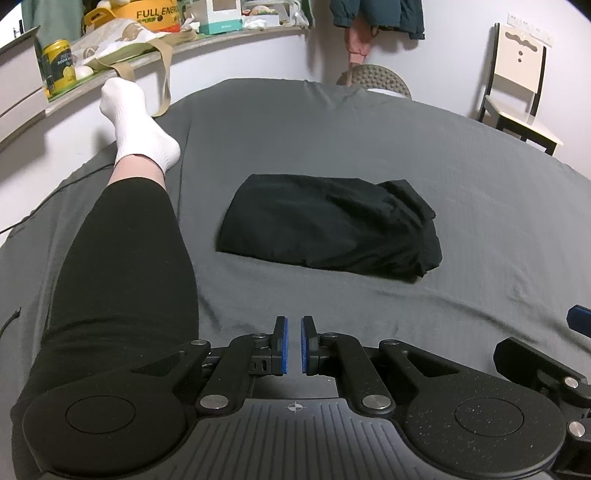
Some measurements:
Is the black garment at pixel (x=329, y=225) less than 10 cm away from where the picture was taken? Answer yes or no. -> No.
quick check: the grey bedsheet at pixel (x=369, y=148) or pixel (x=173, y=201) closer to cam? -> Pixel (x=173, y=201).
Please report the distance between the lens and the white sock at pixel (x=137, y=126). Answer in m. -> Approximately 0.321 m.
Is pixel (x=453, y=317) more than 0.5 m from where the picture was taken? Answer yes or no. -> No.
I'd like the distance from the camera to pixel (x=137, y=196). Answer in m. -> Approximately 0.235 m.
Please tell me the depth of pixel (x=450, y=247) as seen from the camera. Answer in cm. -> Approximately 26.3 cm.
